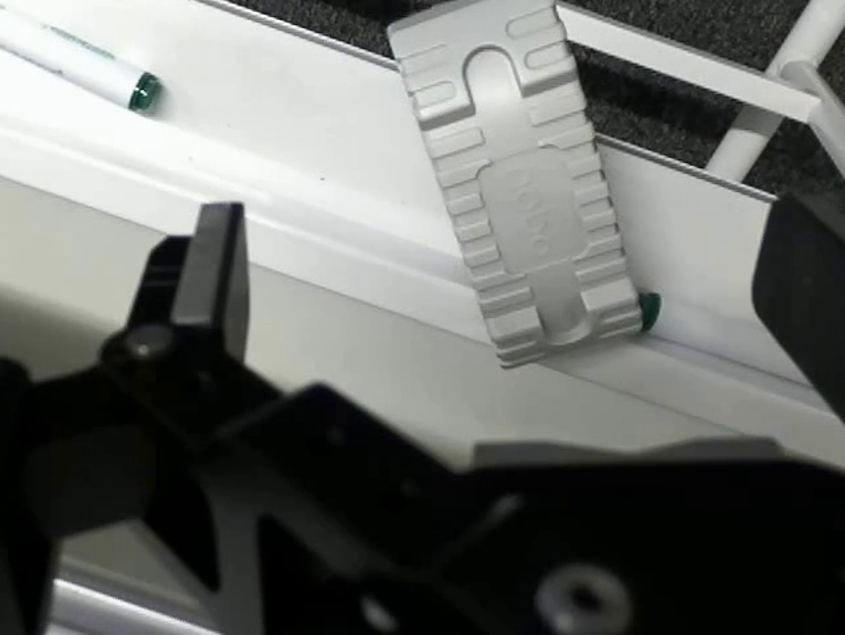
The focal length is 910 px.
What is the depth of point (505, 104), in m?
0.273
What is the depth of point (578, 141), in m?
0.274
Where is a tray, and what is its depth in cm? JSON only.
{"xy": [301, 113], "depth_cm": 33.6}
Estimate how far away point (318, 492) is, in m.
0.089
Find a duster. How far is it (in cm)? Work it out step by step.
Location: (521, 178)
Endpoints: (442, 198), (596, 149)
Apparent span = √((596 - 442)² + (198 - 149)²) = 162 px
Physical span ≈ 4.9 cm
Distance from the camera = focal length × physical span / apparent span = 910 × 4.9 / 162 = 27.5 cm
